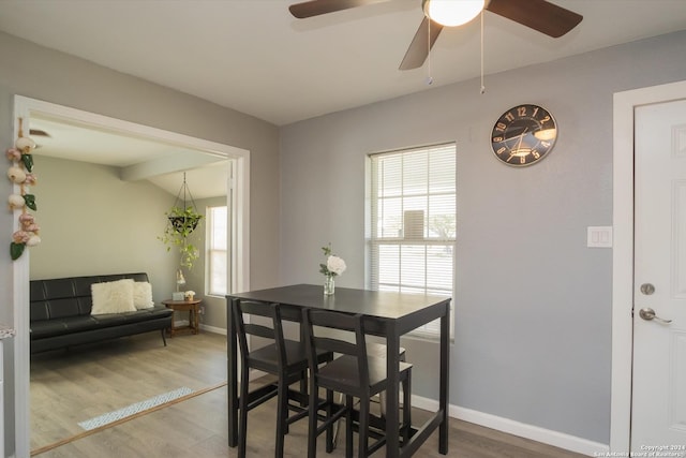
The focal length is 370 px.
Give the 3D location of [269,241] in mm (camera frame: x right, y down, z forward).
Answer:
(-744, 130, 3701)

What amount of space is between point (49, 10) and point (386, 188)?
242 cm

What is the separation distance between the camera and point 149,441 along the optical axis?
95.1 inches

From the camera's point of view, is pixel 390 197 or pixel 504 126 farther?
pixel 390 197

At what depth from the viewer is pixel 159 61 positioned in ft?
7.95

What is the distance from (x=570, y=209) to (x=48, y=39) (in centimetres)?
333

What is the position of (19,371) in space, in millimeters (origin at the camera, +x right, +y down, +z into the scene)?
(-1851, 817, 2092)

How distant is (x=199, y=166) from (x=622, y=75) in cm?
394

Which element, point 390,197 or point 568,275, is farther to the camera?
point 390,197

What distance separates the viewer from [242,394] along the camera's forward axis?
2193mm

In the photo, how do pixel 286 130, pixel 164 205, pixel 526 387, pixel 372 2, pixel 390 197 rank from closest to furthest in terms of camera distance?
pixel 372 2, pixel 526 387, pixel 390 197, pixel 286 130, pixel 164 205

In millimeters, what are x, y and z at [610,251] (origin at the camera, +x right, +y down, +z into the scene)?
(1615, 136, 2205)

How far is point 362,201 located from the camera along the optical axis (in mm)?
3236

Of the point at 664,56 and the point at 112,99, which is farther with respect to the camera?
the point at 112,99

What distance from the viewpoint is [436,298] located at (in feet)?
7.57

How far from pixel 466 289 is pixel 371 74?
1709mm

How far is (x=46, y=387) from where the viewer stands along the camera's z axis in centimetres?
343

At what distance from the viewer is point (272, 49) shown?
2277 millimetres

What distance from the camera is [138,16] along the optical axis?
193 cm

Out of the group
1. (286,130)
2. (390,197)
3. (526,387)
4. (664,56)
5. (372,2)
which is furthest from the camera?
(286,130)

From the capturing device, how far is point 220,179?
16.5ft

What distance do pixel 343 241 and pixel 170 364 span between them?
248cm

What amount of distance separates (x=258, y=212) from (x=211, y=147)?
2.50 feet
